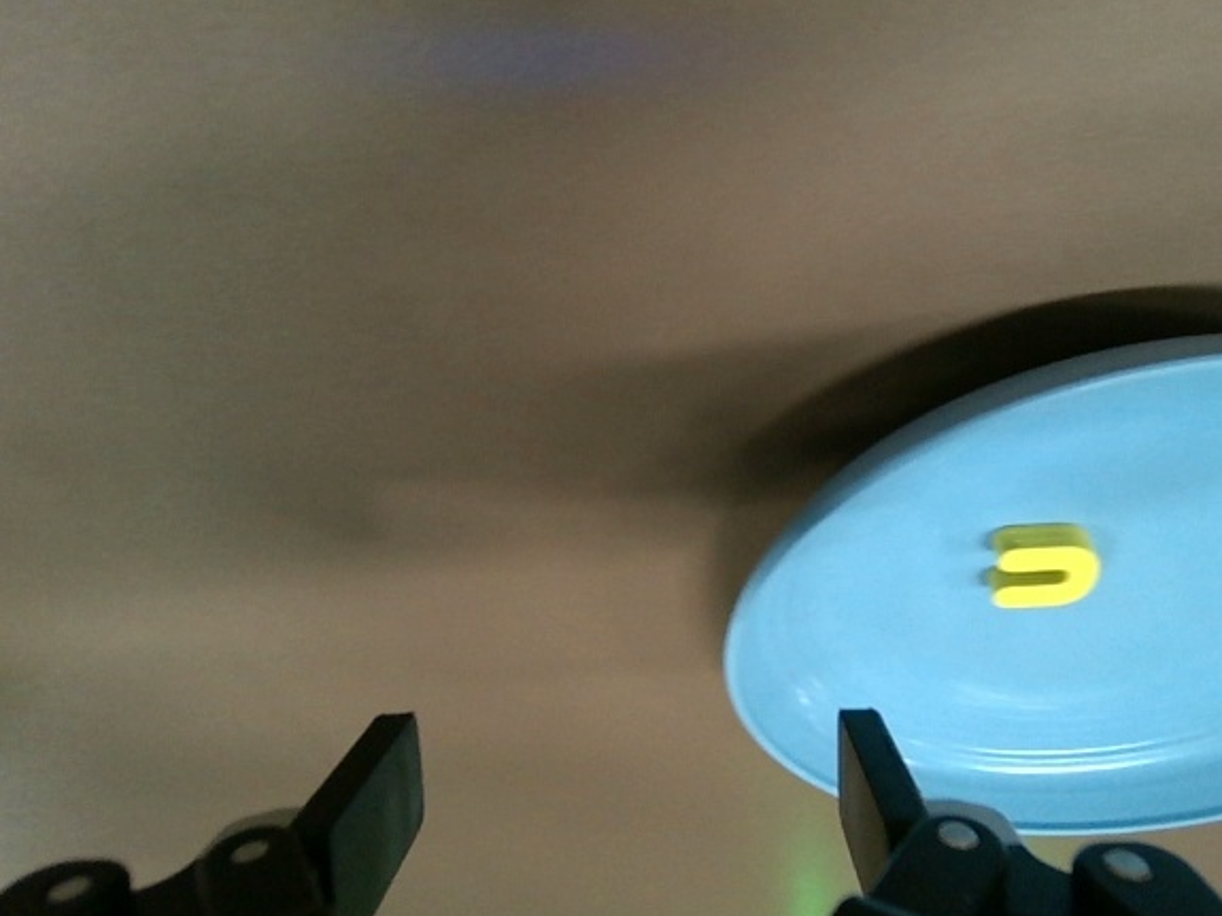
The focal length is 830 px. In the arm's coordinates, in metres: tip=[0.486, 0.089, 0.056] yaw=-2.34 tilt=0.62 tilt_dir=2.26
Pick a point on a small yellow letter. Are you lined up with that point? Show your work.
Small yellow letter: pixel (1042, 568)
Going straight down, the gripper lands at: (658, 508)
Offset right in the picture ≈ 0.093 m
Offset up in the picture ≈ -0.003 m
Picture right, in the arm's axes = (cos(yaw), sin(yaw)) = (cos(-2.34), sin(-2.34)) = (-0.696, -0.718)
Picture up, in the arm's axes = (-sin(yaw), cos(yaw)) = (0.718, -0.696)
Move = offset right * picture right + offset up * picture up = 0.093 * (-0.696, -0.718) + (-0.003) * (0.718, -0.696) = (-0.067, -0.065) m
Goal = tip + move = (0.486, 0.089) + (-0.067, -0.065) = (0.419, 0.024) m
Length of the move = sqrt((-0.067)^2 + (-0.065)^2) = 0.093 m
Lined up (within 0.02 m)? 0.093 >= 0.02, so no
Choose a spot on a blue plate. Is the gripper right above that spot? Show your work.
Blue plate: pixel (1191, 708)
Going straight down, the gripper lands at: (658, 508)
Offset right in the picture ≈ 0.157 m
Offset up in the picture ≈ -0.069 m
Picture right, in the arm's axes = (cos(yaw), sin(yaw)) = (cos(-2.34), sin(-2.34)) = (-0.696, -0.718)
Picture up, in the arm's axes = (-sin(yaw), cos(yaw)) = (0.718, -0.696)
Move = offset right * picture right + offset up * picture up = 0.157 * (-0.696, -0.718) + (-0.069) * (0.718, -0.696) = (-0.159, -0.065) m
Goal = tip + move = (0.486, 0.089) + (-0.159, -0.065) = (0.327, 0.024) m
Length of the move = sqrt((-0.159)^2 + (-0.065)^2) = 0.172 m
Lined up (within 0.02 m)? 0.172 >= 0.02, so no
